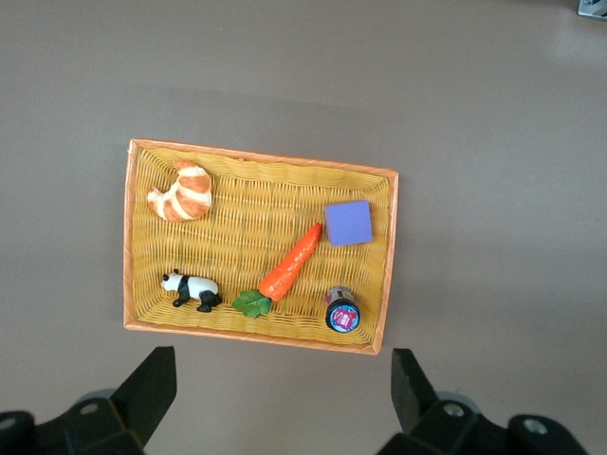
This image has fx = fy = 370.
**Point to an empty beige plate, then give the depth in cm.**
not visible

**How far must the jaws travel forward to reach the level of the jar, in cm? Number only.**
35.9

